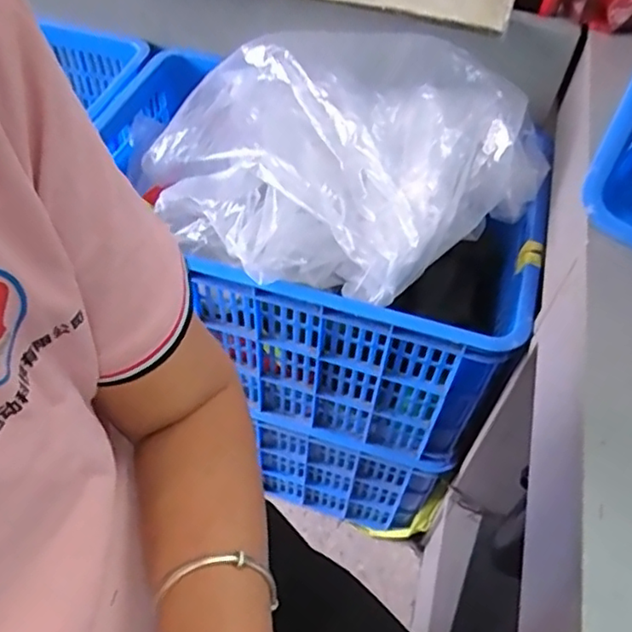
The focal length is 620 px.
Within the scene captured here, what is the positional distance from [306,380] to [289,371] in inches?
1.02

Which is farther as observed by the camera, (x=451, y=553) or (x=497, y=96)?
(x=451, y=553)

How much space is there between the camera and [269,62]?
2.609 feet

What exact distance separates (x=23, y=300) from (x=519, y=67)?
75.4 centimetres

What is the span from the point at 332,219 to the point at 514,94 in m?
0.284

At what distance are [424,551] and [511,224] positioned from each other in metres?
0.586

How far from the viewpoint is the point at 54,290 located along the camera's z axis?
24.2cm

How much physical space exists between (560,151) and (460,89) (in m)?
0.242

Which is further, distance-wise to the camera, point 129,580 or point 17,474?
point 129,580

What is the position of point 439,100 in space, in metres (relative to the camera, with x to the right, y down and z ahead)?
(0.144, -0.250, 0.721)

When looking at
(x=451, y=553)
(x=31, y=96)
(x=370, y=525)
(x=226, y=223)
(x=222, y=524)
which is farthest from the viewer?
(x=370, y=525)

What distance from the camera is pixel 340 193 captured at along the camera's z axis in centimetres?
68.2

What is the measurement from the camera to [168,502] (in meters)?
0.323

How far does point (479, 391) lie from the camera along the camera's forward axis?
0.726 metres

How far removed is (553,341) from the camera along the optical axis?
0.581 meters

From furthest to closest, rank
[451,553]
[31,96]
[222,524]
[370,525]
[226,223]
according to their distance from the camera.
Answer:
[370,525] > [451,553] > [226,223] > [222,524] > [31,96]

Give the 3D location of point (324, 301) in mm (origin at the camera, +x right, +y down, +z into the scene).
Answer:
(9, -15, 662)

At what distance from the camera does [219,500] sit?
1.079 feet

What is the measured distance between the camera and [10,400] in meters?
0.233

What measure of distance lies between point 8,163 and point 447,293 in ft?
2.358

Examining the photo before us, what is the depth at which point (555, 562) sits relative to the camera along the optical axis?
449 mm

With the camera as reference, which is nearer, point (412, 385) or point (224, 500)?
point (224, 500)

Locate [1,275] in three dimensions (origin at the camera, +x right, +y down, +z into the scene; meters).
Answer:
(-0.110, -0.014, 0.216)
